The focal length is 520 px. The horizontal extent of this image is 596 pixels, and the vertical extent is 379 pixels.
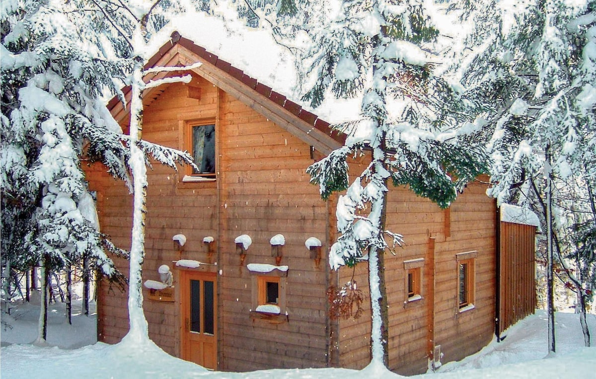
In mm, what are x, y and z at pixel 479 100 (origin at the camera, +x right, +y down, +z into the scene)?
(3360, -1655, 9547)

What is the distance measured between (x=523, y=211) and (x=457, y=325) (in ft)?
18.5

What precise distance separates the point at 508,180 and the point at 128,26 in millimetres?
9235

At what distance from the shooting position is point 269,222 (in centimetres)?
902

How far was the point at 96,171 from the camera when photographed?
37.9 feet

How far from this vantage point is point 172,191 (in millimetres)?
10391

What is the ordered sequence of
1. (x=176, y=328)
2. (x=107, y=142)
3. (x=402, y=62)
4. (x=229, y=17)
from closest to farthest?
1. (x=402, y=62)
2. (x=107, y=142)
3. (x=176, y=328)
4. (x=229, y=17)

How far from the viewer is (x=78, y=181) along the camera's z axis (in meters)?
8.24

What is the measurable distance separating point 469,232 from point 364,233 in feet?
23.5

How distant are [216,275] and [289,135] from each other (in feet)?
10.00

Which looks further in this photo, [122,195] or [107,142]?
[122,195]

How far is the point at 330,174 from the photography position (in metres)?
6.60

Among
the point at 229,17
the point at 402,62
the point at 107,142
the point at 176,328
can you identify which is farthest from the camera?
the point at 229,17

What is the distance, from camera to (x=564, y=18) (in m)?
8.33

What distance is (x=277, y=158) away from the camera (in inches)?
354

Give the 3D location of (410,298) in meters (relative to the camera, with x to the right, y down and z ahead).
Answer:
(2.28, 2.19, 10.41)

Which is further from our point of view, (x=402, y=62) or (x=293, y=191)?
(x=293, y=191)

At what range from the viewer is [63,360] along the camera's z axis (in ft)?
24.2

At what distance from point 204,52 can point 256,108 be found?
1.64 metres

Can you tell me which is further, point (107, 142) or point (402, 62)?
point (107, 142)

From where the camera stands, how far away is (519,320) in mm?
15188

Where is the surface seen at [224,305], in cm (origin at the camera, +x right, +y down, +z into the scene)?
(-136, 214, 949)

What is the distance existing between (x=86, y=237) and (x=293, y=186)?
3469 mm
